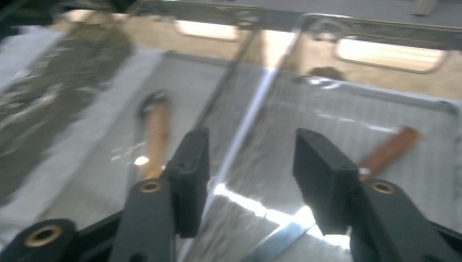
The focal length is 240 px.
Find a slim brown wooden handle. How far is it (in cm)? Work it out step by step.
Pixel: (390, 150)
Endpoints: (381, 145), (392, 160)
Size in pixels = sqrt((392 - 381)^2 + (160 - 145)^2) = 19 px
Actual size: about 1.4 cm
Depth = focal length * actual size / size in pixels = 240 * 1.4 / 19 = 17.7 cm
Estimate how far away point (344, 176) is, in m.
0.07
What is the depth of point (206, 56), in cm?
31.8
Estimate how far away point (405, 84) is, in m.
0.23
